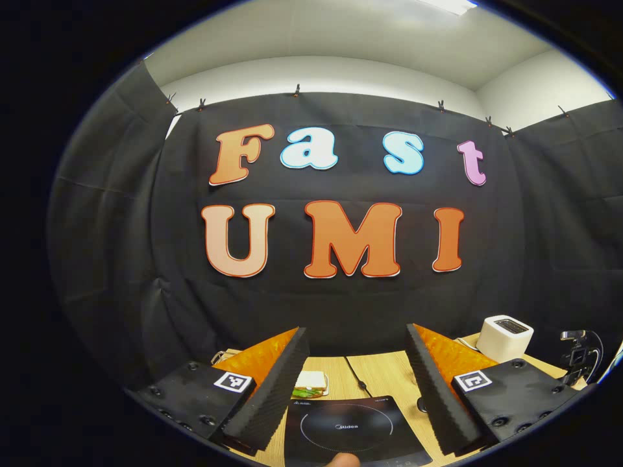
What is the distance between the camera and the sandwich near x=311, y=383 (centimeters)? 47.0 centimetres
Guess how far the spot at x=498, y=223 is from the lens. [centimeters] 71.0 centimetres
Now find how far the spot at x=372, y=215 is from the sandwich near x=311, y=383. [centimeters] 68.0 centimetres
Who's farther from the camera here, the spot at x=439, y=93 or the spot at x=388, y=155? The spot at x=439, y=93
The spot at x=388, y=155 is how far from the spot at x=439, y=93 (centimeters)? 163.1 centimetres
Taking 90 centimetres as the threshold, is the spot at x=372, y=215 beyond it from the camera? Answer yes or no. No
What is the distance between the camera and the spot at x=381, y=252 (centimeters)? 71.8 centimetres
